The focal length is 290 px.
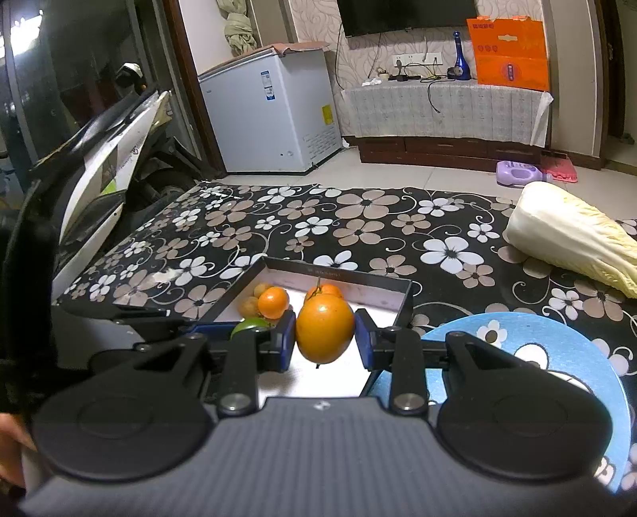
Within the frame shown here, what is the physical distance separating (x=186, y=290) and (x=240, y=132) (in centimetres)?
188.4

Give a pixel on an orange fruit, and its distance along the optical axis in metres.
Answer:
(325, 327), 0.129 metres

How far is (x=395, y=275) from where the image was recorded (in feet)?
1.068

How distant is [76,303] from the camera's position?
146 millimetres

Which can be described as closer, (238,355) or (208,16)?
(238,355)

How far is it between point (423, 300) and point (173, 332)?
23.0 cm

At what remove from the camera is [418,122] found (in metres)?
1.541

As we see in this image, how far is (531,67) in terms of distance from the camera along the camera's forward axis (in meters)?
0.994

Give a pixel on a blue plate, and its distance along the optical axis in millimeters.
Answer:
(557, 350), 170 millimeters

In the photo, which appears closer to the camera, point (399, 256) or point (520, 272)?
point (520, 272)

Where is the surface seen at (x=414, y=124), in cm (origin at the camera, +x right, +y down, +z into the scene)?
(52.4, -69.7, 155.8)

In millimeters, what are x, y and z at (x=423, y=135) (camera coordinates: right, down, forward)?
(582, -633, 1572)

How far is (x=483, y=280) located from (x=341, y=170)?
5.554 ft

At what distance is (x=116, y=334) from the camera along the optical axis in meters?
0.129

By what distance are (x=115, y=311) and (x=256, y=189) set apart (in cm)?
49.6

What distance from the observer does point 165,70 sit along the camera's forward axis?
1876 mm

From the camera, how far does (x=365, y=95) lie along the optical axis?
1596 millimetres

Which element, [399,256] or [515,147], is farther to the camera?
[515,147]

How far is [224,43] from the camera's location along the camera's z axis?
78.05 inches
